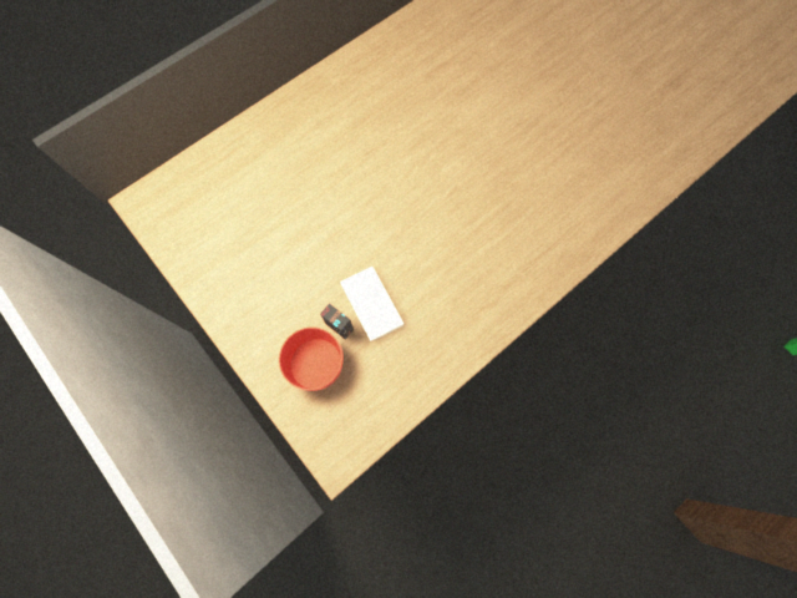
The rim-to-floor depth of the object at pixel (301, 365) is 7 cm.
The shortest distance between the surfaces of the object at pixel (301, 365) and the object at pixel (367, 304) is 7 cm.
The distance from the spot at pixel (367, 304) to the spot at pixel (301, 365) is 19 cm.
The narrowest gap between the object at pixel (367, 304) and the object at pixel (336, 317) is 2 cm.
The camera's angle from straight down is 17°.
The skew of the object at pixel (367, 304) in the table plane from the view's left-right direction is 62°.
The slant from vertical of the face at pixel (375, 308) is 90°.
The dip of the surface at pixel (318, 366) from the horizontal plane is 0°.
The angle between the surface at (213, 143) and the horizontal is 0°.
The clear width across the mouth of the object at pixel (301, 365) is 12 cm.
